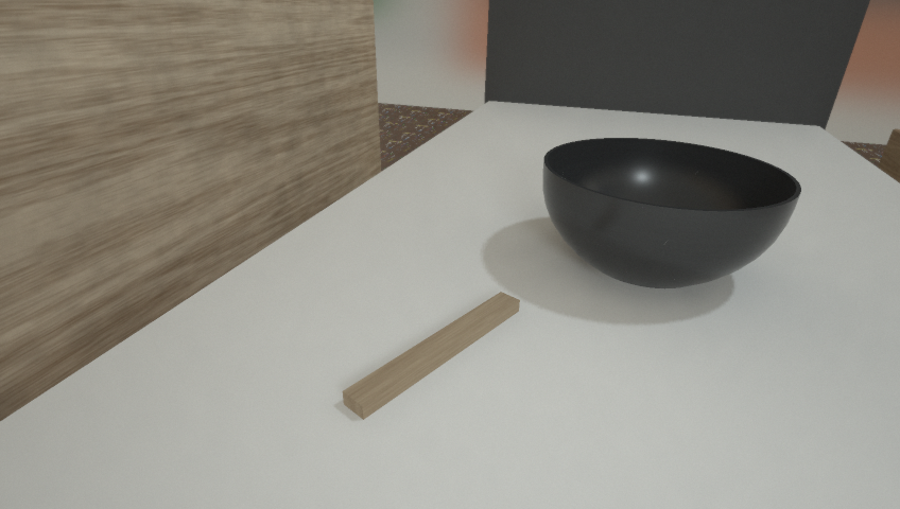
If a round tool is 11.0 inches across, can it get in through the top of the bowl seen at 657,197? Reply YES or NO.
NO
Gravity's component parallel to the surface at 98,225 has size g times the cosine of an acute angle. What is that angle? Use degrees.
approx. 0°
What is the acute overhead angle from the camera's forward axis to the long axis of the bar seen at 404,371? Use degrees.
approx. 41°
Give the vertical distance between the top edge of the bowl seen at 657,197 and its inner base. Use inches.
approx. 3.4 inches
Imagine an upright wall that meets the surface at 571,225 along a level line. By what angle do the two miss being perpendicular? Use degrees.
approx. 74°
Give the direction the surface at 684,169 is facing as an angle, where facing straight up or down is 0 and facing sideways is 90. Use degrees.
approx. 80°
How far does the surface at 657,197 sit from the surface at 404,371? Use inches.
approx. 13.7 inches
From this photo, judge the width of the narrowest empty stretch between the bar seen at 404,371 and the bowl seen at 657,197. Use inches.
approx. 2.8 inches
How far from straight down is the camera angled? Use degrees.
approx. 63°
